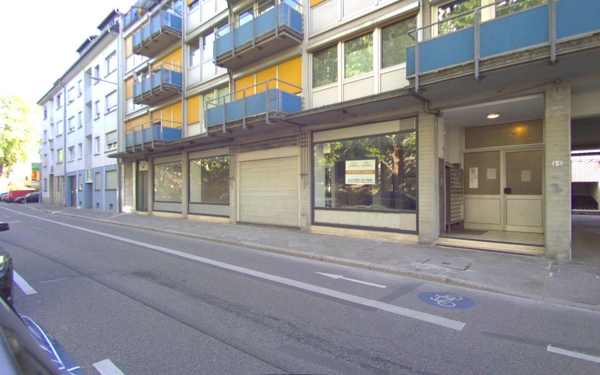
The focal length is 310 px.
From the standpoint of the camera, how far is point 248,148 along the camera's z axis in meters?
12.6

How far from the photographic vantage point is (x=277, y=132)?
37.4ft

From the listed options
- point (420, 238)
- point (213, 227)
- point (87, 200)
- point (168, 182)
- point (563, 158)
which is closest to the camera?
point (563, 158)

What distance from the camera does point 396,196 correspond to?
53.8 ft

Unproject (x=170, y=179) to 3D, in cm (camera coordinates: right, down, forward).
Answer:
(-771, -41, 1929)

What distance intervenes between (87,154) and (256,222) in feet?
75.0

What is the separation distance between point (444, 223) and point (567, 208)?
8.42 ft

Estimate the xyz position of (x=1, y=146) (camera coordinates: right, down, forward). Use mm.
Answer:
(-74971, -9864, 79497)

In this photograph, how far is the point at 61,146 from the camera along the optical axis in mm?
32962

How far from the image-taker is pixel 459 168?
9463 millimetres

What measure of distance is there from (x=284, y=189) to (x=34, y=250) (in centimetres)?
741

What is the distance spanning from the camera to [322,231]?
10.1 m

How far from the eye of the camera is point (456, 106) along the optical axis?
764 centimetres

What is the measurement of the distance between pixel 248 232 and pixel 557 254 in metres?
8.31

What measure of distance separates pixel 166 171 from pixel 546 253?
60.1 feet

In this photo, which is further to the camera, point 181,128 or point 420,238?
point 181,128

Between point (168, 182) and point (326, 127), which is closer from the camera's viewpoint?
point (326, 127)

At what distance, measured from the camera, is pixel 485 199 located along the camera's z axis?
9201mm

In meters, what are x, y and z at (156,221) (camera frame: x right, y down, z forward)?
(-7.08, 1.71, 15.85)

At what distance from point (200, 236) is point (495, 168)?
9.43 metres

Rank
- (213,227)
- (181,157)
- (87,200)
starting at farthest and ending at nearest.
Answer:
(87,200)
(181,157)
(213,227)

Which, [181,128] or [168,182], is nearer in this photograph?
[181,128]

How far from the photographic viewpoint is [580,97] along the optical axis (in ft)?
20.8
